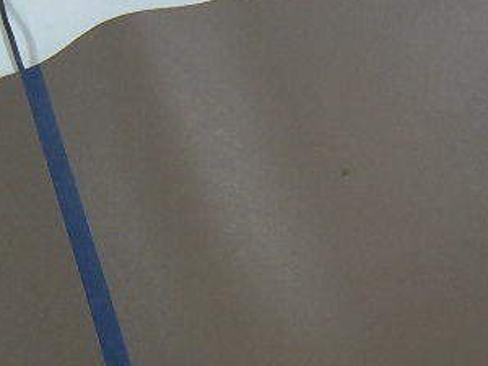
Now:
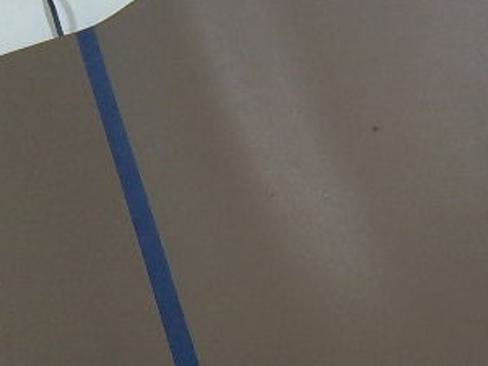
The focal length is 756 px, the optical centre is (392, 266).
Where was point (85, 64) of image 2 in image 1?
[31, 107]
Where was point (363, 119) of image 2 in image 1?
[332, 162]
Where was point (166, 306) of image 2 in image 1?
out of view
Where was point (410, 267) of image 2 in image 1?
[384, 328]
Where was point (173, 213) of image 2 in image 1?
[126, 273]
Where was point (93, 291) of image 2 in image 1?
[40, 363]
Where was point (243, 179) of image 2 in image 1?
[202, 233]
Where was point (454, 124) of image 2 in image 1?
[431, 165]
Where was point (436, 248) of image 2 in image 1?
[413, 305]
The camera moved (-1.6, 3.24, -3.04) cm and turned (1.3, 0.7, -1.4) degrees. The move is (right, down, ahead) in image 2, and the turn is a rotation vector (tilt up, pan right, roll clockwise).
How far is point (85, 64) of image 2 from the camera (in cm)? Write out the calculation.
Match in image 1: (31, 107)
Lens distortion: small
Corrected for the turn = (31, 107) rotated by (-1.3, -0.7, 1.4) degrees = (25, 115)
Disparity in x = 25 - 85 = -60 px
Pixels from centre = 25 - 392 = -367 px
Depth = (focal length * move right - pixels from centre * move ahead) / disparity = (756 * (-1.6) - (-367) * (-3.04)) / (-60) = (-1209.6 - 1115.68) / (-60) = -2325.28 / (-60) = 38.8 cm
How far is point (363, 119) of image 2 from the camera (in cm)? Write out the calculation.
Match in image 1: (332, 162)
Lens distortion: small
Corrected for the turn = (332, 162) rotated by (-1.3, -0.7, 1.4) degrees = (325, 178)
Disparity in y = 178 - 119 = 59 px
Pixels from centre = 178 - 266 = -88 px
Depth = (focal length * move down - pixels from centre * move ahead) / disparity = (756 * 3.24 - (-88) * (-3.04)) / 59 = (2449.44 - 267.52) / 59 = 2181.92 / 59 = 37.0 cm
